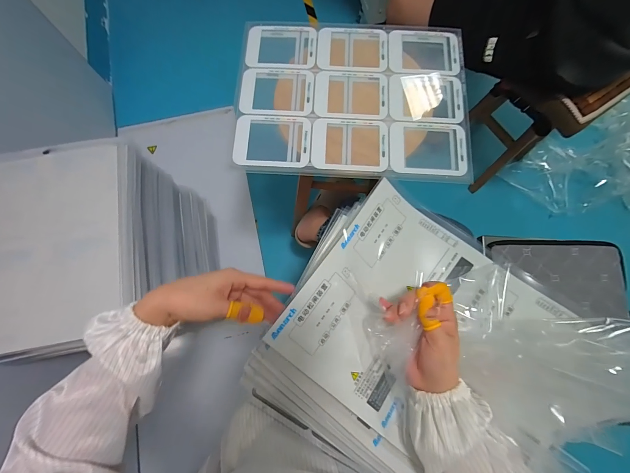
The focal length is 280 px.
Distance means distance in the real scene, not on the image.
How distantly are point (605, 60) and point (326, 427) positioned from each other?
31.08 inches

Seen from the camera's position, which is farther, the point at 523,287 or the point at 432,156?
the point at 432,156

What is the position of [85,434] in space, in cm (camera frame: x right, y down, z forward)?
(-22.5, 19.4, 27.5)

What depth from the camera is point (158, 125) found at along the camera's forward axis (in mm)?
1236

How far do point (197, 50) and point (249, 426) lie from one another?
2057mm

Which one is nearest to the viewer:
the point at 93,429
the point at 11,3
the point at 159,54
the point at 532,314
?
the point at 93,429

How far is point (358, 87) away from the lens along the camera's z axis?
517mm

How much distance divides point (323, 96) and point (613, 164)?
1231mm

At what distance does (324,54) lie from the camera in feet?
1.756

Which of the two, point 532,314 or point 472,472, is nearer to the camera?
point 472,472

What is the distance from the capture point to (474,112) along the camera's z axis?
0.961 metres

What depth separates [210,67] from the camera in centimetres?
181.7

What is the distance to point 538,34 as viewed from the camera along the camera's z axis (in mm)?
583

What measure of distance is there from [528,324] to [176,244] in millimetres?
755

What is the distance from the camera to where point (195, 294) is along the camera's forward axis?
0.312 metres

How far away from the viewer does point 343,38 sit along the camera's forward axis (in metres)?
0.544

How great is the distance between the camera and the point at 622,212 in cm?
112.3

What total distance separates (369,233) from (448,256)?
12.1cm

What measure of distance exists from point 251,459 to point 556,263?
652 mm

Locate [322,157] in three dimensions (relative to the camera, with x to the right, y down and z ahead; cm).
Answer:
(1.3, -13.6, 48.6)

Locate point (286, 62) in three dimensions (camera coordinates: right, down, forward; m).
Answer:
(-0.055, -0.331, 0.534)

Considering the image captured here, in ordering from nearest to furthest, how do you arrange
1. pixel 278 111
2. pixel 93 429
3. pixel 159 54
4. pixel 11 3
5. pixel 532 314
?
pixel 93 429, pixel 532 314, pixel 278 111, pixel 11 3, pixel 159 54

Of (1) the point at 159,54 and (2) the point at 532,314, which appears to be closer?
(2) the point at 532,314
